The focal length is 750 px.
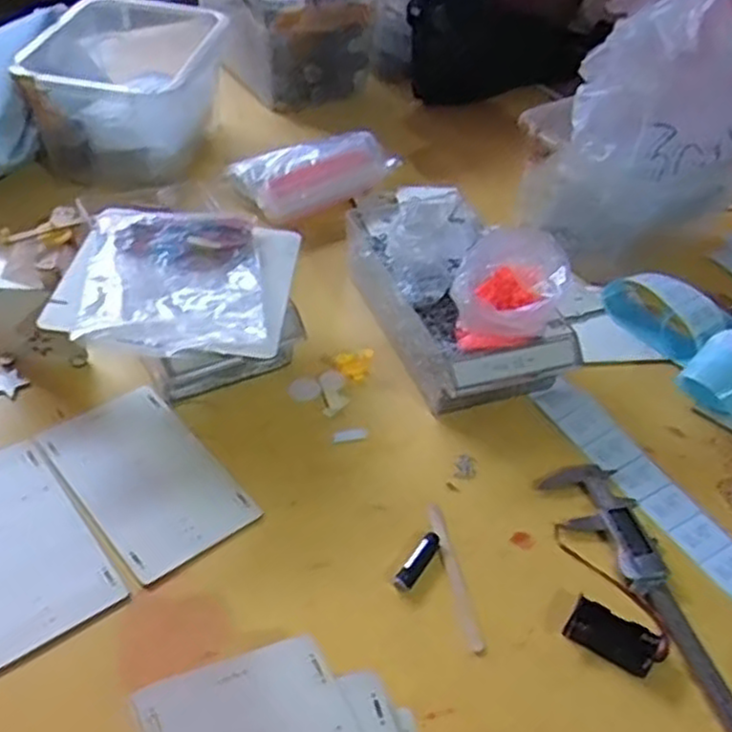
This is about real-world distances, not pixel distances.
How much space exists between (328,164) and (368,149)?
6.5 cm

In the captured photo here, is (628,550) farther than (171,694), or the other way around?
(628,550)

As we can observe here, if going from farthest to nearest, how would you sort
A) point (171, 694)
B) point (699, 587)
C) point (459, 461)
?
point (459, 461), point (699, 587), point (171, 694)

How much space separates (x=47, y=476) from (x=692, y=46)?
686 millimetres

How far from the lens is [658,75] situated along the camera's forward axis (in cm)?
72.5

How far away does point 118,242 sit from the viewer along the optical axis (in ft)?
2.08

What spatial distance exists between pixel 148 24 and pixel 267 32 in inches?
5.79

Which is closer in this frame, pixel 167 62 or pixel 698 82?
pixel 698 82

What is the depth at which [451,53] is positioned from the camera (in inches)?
44.14

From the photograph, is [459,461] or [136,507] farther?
[459,461]

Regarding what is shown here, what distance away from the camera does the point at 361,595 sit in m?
0.51

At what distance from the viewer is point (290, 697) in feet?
1.22

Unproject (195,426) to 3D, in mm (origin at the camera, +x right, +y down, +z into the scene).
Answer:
(-139, 50, 609)

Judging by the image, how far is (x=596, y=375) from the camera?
67.8 centimetres

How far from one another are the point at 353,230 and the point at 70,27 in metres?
0.52

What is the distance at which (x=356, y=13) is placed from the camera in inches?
39.96

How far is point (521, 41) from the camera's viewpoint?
136.1 centimetres

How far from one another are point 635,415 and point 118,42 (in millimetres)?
786

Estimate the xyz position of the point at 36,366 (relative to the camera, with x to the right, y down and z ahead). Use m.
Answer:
(-0.285, 0.002, 0.651)

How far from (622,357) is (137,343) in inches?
18.58

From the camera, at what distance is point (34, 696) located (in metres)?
0.44

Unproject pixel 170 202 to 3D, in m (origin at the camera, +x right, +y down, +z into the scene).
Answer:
(-0.205, -0.169, 0.805)

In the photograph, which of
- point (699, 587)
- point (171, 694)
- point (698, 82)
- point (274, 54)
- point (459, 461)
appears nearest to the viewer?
point (171, 694)
